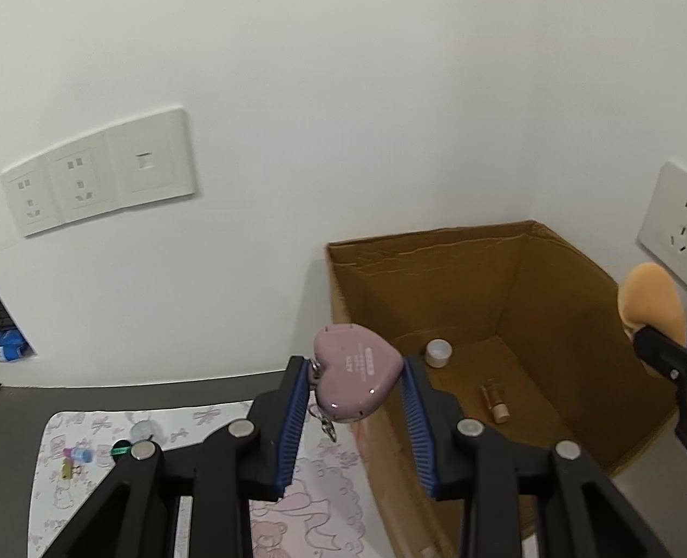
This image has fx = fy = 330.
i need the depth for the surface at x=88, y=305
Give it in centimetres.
34.4cm

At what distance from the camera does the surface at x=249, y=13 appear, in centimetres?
20.8cm

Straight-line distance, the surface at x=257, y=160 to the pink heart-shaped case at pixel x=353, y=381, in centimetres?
25.2cm

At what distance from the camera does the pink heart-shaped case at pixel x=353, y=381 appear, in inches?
4.3in

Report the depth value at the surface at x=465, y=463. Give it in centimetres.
6.6cm

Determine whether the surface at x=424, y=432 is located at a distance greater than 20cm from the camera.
no

